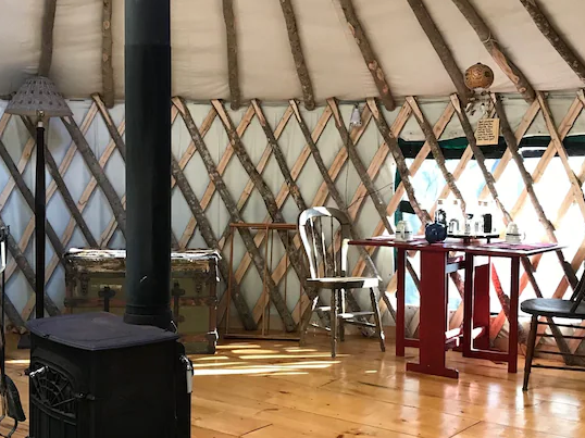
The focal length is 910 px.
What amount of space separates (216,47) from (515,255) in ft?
6.82

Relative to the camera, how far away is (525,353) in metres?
4.57

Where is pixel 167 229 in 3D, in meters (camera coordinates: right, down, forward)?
(-0.40, 0.03, 2.87)

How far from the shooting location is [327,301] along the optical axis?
18.7 feet

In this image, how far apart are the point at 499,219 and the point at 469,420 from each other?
158 cm

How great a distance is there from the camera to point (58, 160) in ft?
18.6

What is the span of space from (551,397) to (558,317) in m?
0.61

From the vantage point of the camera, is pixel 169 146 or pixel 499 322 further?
pixel 499 322

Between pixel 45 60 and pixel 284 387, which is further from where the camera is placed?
pixel 45 60

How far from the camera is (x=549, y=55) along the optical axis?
4.63 metres

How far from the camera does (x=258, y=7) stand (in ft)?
16.1

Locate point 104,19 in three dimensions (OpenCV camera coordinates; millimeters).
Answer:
(-1044, -1112, 5029)

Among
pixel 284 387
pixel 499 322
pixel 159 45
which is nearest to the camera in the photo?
pixel 159 45

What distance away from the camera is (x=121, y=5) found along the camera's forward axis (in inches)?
195

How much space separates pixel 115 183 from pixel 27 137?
62cm

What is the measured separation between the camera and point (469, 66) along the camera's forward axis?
4.87 meters

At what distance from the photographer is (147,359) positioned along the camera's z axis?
2657 millimetres

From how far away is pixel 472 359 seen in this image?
5.01m

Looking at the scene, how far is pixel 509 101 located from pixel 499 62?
417 mm

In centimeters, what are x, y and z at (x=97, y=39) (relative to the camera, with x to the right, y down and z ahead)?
(-114, -104, 526)

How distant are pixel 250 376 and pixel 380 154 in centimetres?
160

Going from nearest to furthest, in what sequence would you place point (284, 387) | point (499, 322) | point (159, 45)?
point (159, 45) → point (284, 387) → point (499, 322)
